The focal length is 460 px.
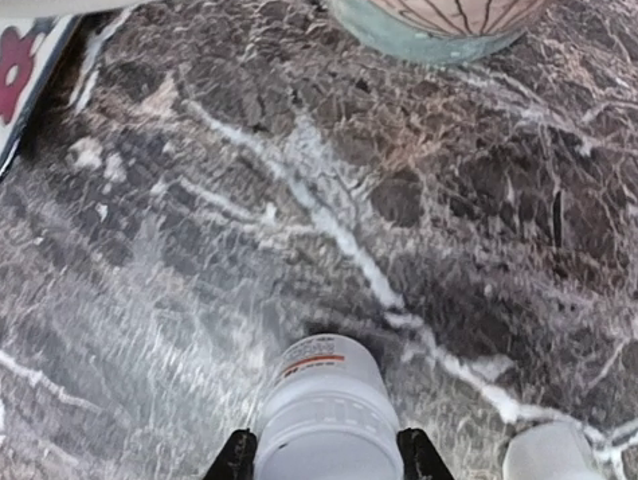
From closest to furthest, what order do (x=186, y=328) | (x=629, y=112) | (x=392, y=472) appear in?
(x=392, y=472), (x=629, y=112), (x=186, y=328)

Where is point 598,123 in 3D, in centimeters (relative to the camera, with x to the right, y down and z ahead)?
(8.6, -3.5, 12.0)

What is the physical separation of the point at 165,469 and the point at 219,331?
0.065m

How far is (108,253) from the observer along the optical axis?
15.2cm

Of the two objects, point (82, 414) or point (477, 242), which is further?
point (82, 414)

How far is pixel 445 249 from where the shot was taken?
132 millimetres

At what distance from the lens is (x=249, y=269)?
0.470 ft

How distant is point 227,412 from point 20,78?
5.58 inches

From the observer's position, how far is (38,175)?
0.156 metres

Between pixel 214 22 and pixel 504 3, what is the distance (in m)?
0.098

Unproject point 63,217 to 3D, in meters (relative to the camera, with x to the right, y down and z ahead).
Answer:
(-0.096, -0.008, 0.155)

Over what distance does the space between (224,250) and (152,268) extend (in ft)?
0.092

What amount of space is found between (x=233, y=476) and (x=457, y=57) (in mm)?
118

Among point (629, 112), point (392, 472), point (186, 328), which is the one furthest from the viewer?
point (186, 328)

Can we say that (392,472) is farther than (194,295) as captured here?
No

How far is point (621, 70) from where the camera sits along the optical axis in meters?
0.117

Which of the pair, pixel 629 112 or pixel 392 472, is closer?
pixel 392 472

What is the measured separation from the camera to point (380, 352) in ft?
0.453

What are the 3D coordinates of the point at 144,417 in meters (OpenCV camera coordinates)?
(-0.065, 0.067, 0.156)

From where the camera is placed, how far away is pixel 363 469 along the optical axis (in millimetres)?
76

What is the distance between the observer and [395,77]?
130 millimetres

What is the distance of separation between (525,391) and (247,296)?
94mm

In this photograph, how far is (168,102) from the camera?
0.471ft
